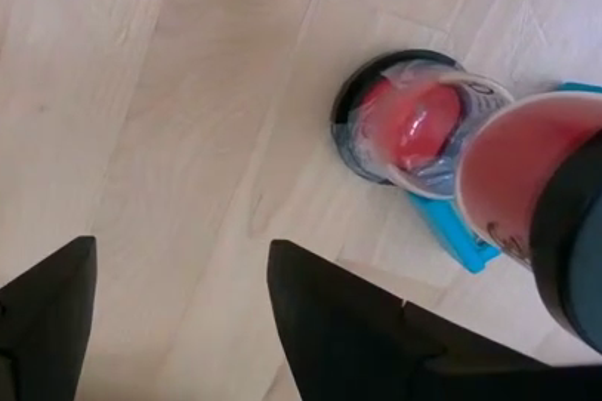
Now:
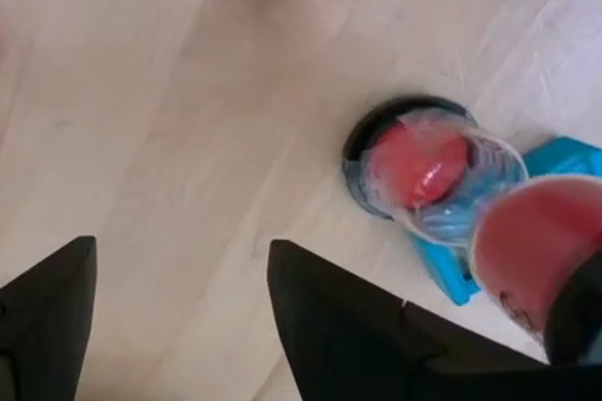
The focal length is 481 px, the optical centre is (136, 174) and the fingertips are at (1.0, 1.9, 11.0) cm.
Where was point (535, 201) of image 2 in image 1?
[517, 125]
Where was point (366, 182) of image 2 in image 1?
[355, 144]
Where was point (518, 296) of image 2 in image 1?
[504, 224]
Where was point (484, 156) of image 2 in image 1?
[476, 102]
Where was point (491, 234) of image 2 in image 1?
[472, 165]
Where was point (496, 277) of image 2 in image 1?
[481, 210]
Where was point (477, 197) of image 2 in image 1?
[463, 139]
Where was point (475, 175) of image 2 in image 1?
[469, 123]
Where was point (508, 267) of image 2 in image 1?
[490, 193]
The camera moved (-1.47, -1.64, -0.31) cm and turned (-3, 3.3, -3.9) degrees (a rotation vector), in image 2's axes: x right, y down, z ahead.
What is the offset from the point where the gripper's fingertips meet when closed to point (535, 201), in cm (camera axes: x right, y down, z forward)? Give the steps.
Same point in image 1: (517, 125)
Lens distortion: small
With the camera's turn undone = (517, 125) rotated by (3, -3.3, 3.9) degrees = (479, 126)
Disparity in y = 126 − 201 = -75 px
Pixels from centre = 126 − 174 = -48 px
Depth = (focal length × move down − pixels from centre × move ahead) / disparity = (481 × (-1.64) − (-48) × (-0.31)) / (-75) = (-788.84 − 14.88) / (-75) = -803.72 / (-75) = 10.7 cm
Right of the camera = (x − centre x) × depth / focal length = (535 − 136) × 10.7 / 481 = 8.9 cm
Down from the camera = (y − centre y) × depth / focal length = (201 − 174) × 10.7 / 481 = 0.6 cm
Offset = (right, down, depth) − fingertips = (8.9, 0.6, 10.7) − (1.0, 1.9, 11.0) = (7.9, -1.3, -0.3) cm
Between the fingers? no
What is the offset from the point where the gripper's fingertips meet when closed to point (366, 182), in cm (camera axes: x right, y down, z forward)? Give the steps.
Same point in image 1: (355, 144)
Lens distortion: small
With the camera's turn undone = (355, 144) rotated by (3, -3.3, 3.9) degrees = (325, 133)
Disparity in y = 133 − 182 = -49 px
Pixels from centre = 133 − 174 = -41 px
Depth = (focal length × move down − pixels from centre × move ahead) / disparity = (481 × (-1.64) − (-41) × (-0.31)) / (-49) = (-788.84 − 12.71) / (-49) = -801.55 / (-49) = 16.4 cm
Right of the camera = (x − centre x) × depth / focal length = (366 − 136) × 16.4 / 481 = 7.8 cm
Down from the camera = (y − centre y) × depth / focal length = (182 − 174) × 16.4 / 481 = 0.3 cm
Offset = (right, down, depth) − fingertips = (7.8, 0.3, 16.4) − (1.0, 1.9, 11.0) = (6.8, -1.6, 5.4) cm
Between the fingers? no
